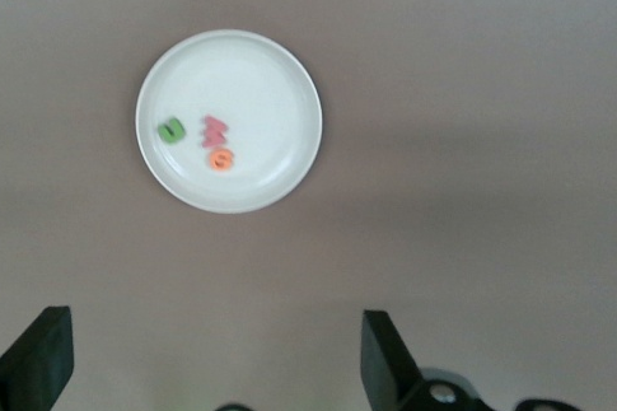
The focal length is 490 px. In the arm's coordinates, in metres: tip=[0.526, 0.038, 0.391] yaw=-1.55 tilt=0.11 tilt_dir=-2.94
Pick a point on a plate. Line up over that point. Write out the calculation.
Plate: at (229, 107)
Going straight down, the gripper lands at: (232, 116)
Error right in the image ≈ -0.004 m
Error up in the image ≈ 0.009 m
Image right, in the arm's axes = (cos(yaw), sin(yaw)) = (cos(-1.55), sin(-1.55)) = (0.021, -1.000)
Image up, in the arm's axes = (-sin(yaw), cos(yaw)) = (1.000, 0.021)
Move = error right × image right + error up × image up = -0.004 × (0.021, -1.000) + 0.009 × (1.000, 0.021) = (0.009, 0.004) m
Goal = tip + move = (0.526, 0.038) + (0.009, 0.004) = (0.535, 0.042) m
Distance to move = √(0.009² + 0.004²) = 0.010 m
Lined up before the move (within 0.02 m)? 0.010 < 0.02, so yes
